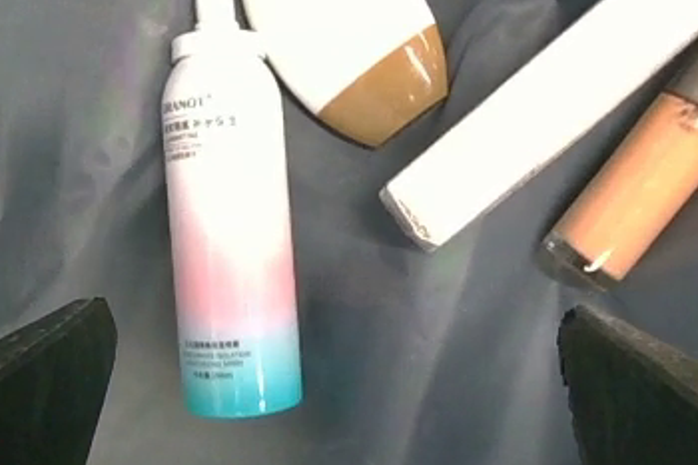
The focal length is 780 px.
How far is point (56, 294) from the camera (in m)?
0.301
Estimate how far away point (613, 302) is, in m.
0.295
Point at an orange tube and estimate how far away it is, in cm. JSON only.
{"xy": [679, 136], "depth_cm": 27.1}
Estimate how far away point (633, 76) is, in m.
0.251
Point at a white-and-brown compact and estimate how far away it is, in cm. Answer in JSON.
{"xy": [340, 52], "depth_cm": 28.4}
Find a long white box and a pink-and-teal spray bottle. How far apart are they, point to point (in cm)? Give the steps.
Long white box: pixel (599, 56), depth: about 24.9 cm
Pink-and-teal spray bottle: pixel (230, 216), depth: about 27.3 cm
Difference in the image plane: about 13.2 cm
Depth difference = 27.3 - 24.9 = 2.4 cm
Straight-line distance = sqrt(difference in the image plane^2 + depth difference^2) = sqrt(13.2^2 + 2.4^2) = 13.4 cm
